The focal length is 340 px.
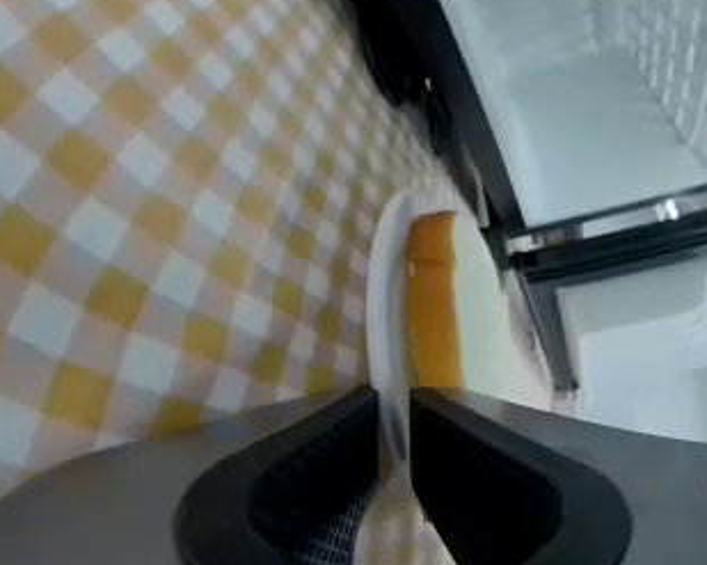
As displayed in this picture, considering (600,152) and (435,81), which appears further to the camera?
(600,152)

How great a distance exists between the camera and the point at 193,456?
0.07 m

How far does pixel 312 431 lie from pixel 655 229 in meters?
0.33

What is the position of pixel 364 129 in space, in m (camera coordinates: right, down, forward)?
(0.005, -0.075, 0.159)

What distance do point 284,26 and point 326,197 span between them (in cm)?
7.4

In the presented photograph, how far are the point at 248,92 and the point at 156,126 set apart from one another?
37mm

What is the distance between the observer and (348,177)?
0.14 metres

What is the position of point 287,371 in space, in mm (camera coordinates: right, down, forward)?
(-19, 26, 101)

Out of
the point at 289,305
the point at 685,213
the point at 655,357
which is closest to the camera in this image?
the point at 289,305

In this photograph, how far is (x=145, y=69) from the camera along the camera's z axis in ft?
0.23

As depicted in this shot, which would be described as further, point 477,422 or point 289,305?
point 289,305

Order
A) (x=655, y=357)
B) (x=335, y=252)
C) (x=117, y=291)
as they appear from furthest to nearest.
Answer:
(x=655, y=357), (x=335, y=252), (x=117, y=291)

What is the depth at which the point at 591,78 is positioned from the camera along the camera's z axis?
29.3cm

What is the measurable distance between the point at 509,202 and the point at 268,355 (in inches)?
9.64

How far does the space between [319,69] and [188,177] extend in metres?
0.09

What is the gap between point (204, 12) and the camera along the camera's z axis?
0.275 feet

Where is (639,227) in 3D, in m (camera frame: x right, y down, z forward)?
(0.259, -0.041, 0.252)

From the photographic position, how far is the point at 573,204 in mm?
281

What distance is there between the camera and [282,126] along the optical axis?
111mm

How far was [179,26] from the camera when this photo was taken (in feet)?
0.25

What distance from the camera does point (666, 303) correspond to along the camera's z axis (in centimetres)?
24.4

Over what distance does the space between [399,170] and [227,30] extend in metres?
0.12

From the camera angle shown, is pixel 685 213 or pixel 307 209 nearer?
pixel 307 209
